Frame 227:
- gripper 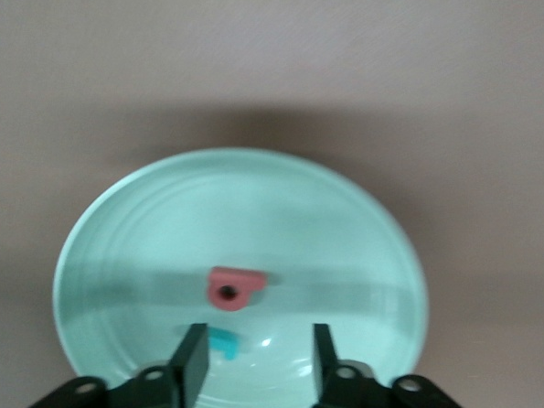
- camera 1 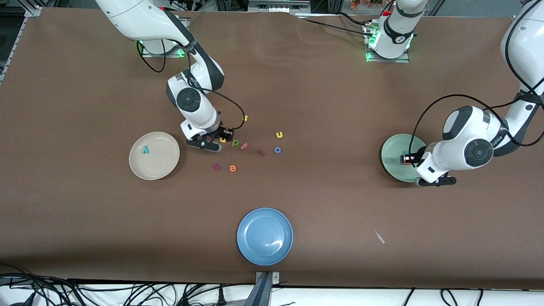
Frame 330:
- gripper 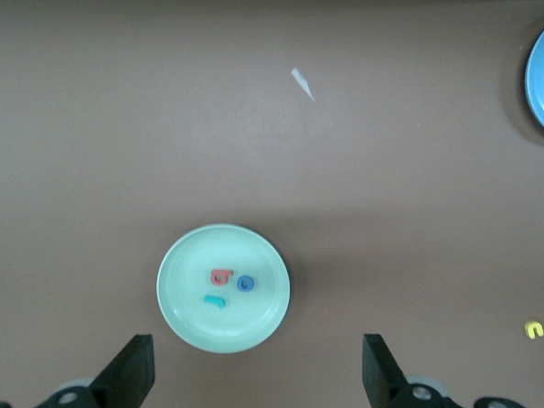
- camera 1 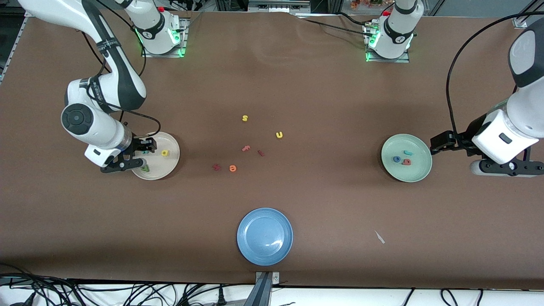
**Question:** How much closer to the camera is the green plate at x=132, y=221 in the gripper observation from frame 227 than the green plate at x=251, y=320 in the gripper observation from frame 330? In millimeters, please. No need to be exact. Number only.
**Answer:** 362

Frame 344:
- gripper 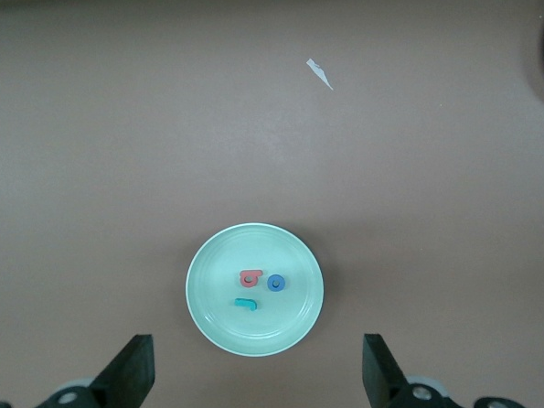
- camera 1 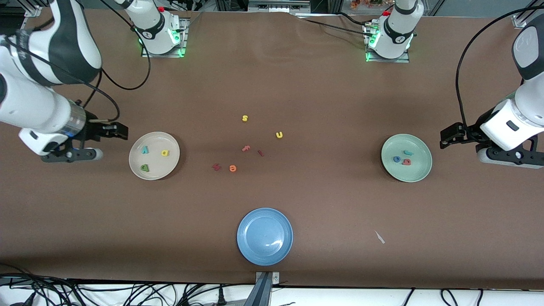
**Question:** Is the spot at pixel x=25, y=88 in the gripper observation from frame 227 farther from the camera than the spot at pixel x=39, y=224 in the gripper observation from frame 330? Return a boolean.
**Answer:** False

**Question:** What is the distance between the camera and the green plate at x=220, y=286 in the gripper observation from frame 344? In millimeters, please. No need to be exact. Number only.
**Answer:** 529

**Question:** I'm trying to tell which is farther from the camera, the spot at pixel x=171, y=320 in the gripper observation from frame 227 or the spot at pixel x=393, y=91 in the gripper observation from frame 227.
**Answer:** spot at pixel x=171, y=320 in the gripper observation from frame 227

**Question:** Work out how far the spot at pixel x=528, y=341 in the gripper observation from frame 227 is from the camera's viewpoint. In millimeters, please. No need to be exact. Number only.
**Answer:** 221

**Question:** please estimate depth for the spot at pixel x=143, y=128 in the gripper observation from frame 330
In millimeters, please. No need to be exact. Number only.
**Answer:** 528

